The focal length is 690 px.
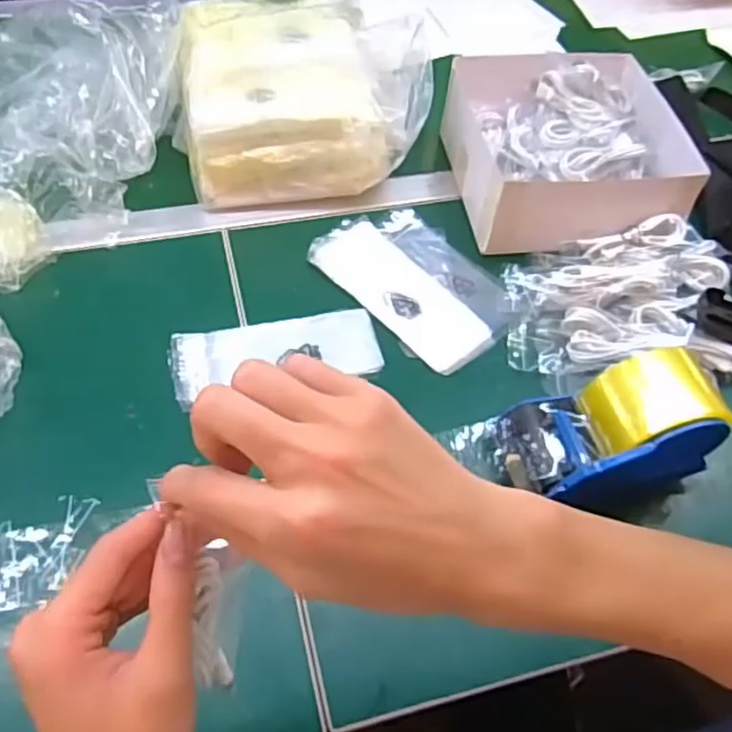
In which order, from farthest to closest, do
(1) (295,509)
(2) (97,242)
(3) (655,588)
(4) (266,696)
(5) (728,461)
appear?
(2) (97,242), (5) (728,461), (4) (266,696), (3) (655,588), (1) (295,509)

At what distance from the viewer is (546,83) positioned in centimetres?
72.9

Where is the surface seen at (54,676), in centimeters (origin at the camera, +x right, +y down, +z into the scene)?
(-11.9, 11.8, 26.6)

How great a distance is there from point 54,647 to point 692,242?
2.008 feet

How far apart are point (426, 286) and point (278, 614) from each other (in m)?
0.314

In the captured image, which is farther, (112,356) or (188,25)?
(188,25)

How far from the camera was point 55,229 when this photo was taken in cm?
64.7

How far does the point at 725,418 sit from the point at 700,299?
0.589 feet

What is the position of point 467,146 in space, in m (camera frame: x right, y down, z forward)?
(0.101, -0.220, 0.680)

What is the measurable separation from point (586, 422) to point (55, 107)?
1.835ft

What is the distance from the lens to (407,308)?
2.049 feet

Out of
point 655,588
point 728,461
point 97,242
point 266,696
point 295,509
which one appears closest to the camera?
point 295,509

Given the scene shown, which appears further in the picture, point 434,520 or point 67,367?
point 67,367

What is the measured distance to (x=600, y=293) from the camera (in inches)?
24.45

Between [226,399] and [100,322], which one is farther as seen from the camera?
[100,322]

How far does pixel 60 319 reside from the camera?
0.601 meters

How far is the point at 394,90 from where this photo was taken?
64.4 centimetres

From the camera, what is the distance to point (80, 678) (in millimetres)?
267

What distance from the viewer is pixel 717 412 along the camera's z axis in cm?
47.2

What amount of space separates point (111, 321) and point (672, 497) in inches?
19.47

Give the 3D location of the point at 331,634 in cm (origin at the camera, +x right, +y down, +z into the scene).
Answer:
(-2.3, 17.9, 46.9)

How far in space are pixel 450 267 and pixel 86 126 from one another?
1.214 ft

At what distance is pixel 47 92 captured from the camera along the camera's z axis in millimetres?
648
